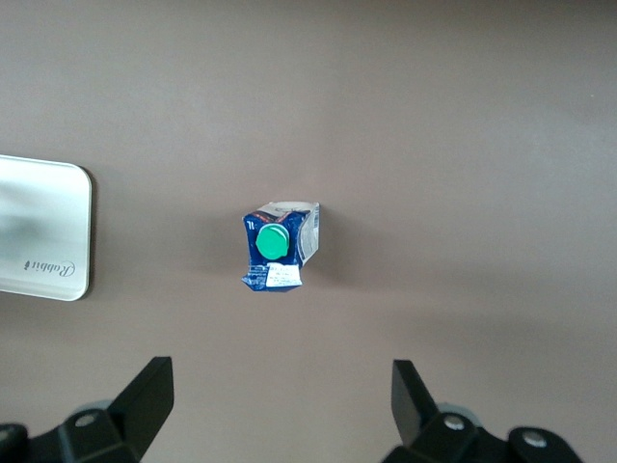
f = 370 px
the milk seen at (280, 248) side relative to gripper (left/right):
left
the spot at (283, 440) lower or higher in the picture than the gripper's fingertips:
lower
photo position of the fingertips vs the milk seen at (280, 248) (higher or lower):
lower
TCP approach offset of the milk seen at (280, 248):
0.207m
